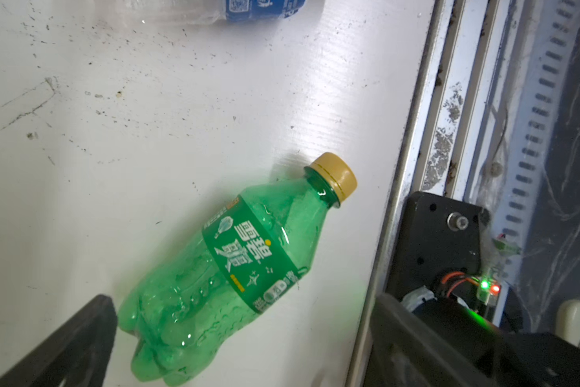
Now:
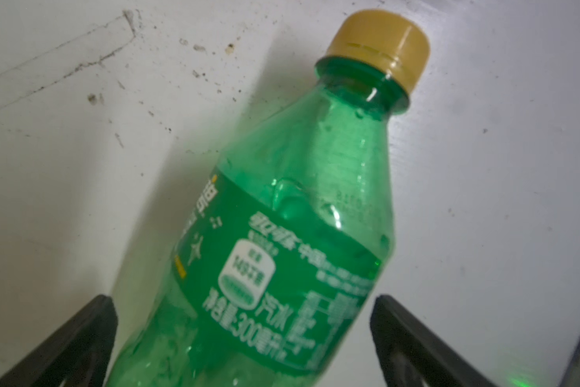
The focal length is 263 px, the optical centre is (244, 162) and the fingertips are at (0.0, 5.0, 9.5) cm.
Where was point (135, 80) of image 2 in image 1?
[58, 120]
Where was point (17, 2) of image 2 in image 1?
out of view
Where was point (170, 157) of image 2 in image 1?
[87, 167]
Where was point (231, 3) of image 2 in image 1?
[116, 66]
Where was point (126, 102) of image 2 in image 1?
[53, 135]
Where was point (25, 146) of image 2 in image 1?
out of view
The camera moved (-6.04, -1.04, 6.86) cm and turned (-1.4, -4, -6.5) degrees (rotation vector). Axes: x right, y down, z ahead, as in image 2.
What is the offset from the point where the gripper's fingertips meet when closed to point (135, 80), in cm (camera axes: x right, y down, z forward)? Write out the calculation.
In image 1: (58, 120)
Lens distortion: small
With the camera's turn undone = (58, 120) rotated by (1.4, 4, 6.5) degrees = (89, 96)
Shift in x = 89 - 135 = -46 px
Pixels from centre = 89 - 244 = -155 px
Depth = (focal length * move right - pixels from centre * move ahead) / shift = (263 * (-6.04) - (-155) * 6.86) / (-46) = (-1588.52 - (-1063.3)) / (-46) = -525.22 / (-46) = 11.4 cm
Right of the camera ≈ -4.8 cm
Down from the camera ≈ -3.4 cm
From the fingertips = (right, down, depth) - fingertips = (-4.8, -3.4, 11.4) - (0.0, 5.0, 9.5) = (-4.8, -8.4, 1.9) cm
If I closed now, would that point be between the fingertips? no
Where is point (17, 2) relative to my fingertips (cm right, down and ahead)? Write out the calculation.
In image 1: out of view, so can't triangulate
Depth ≈ 10.8 cm
Right of the camera ≈ -9.4 cm
Down from the camera ≈ -6.2 cm
From the fingertips = (right, down, depth) - fingertips = (-9.4, -6.2, 10.8) - (0.0, 5.0, 9.5) = (-9.4, -11.2, 1.3) cm
If I closed now, would that point be between the fingertips? no
